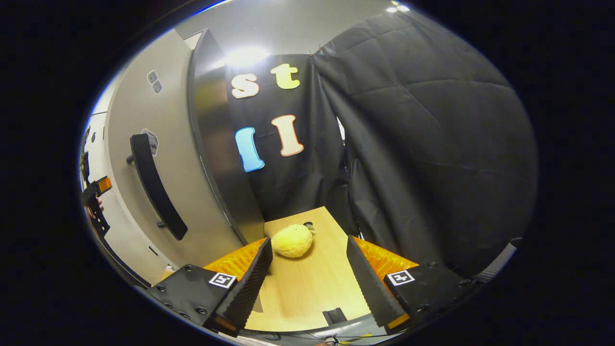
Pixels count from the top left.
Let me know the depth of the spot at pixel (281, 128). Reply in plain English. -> Its depth is about 986 mm.
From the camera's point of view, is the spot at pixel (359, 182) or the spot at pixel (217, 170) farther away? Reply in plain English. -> The spot at pixel (359, 182), it's more distant.
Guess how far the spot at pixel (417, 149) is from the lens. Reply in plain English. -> 472 mm.
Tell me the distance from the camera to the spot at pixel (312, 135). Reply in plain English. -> It's roughly 1076 mm from the lens.
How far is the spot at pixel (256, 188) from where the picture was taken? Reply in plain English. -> About 958 mm.
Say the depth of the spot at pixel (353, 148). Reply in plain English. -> The depth is 945 mm.
